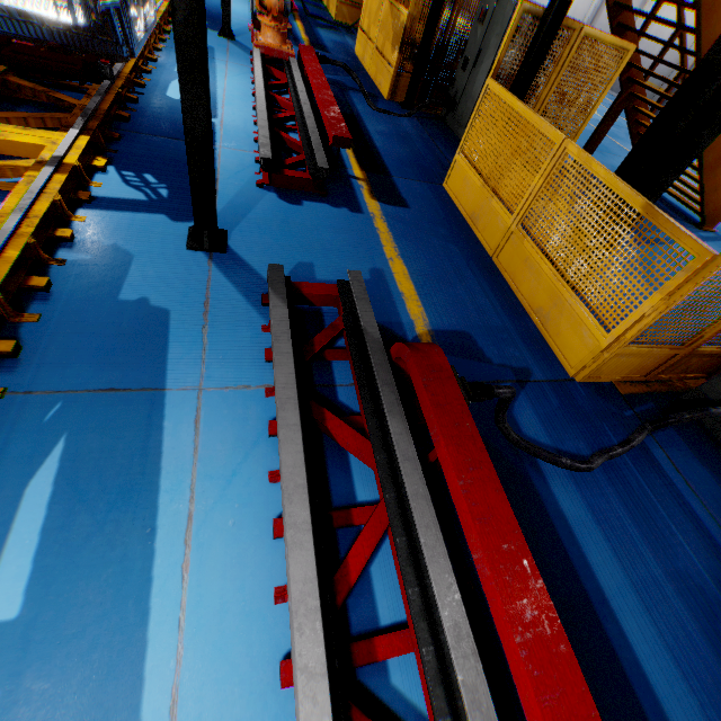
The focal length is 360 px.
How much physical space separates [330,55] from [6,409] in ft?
37.7

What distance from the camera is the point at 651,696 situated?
2066mm

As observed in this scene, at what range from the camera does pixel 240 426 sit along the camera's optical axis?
2482 mm

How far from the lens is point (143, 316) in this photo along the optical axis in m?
2.87

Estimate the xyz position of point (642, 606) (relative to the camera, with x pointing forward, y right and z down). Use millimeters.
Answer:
(2383, 1865, 1627)

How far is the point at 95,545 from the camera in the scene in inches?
73.9

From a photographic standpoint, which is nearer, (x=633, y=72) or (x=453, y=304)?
(x=453, y=304)

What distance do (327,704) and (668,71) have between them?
26694 mm

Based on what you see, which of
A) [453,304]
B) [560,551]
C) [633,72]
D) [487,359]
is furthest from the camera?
[633,72]

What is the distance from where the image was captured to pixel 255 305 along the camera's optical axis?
3232 millimetres

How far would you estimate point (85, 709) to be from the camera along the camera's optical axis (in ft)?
4.99

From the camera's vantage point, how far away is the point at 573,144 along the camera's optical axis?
365cm

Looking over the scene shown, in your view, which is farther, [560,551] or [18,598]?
[560,551]

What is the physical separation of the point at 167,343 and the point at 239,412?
0.83 meters

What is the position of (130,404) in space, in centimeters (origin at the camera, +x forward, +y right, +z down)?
(239, -153, 29)

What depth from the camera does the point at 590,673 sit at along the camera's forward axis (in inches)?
81.4

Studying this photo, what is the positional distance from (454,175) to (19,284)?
5.60 metres

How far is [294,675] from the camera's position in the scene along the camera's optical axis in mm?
1511

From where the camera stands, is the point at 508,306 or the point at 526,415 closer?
the point at 526,415

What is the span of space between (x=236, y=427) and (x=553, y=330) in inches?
133

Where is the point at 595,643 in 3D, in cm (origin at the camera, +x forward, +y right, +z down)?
(217, 141, 171)

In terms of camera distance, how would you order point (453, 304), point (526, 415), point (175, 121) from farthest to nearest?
point (175, 121)
point (453, 304)
point (526, 415)

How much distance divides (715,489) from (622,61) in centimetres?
576
